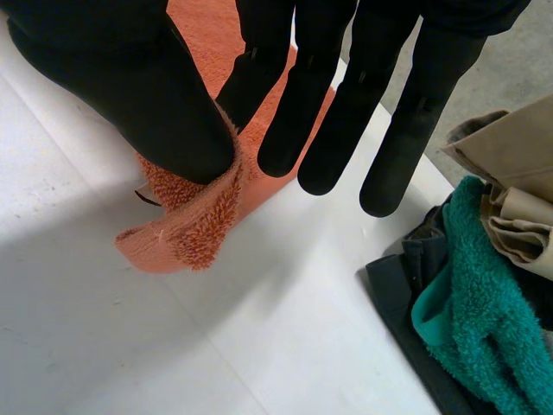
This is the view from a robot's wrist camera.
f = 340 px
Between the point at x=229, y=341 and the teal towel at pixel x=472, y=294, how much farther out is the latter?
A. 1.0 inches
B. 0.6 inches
A. 1.0 inches
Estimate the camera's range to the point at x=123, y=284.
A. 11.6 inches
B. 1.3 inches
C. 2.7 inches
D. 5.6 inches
D. 5.6 inches
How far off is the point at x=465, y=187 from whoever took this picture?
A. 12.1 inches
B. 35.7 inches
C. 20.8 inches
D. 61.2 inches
A. 12.1 inches
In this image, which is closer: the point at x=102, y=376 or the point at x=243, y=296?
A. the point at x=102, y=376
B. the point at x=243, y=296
A. the point at x=102, y=376
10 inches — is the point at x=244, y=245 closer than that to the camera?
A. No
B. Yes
B. Yes
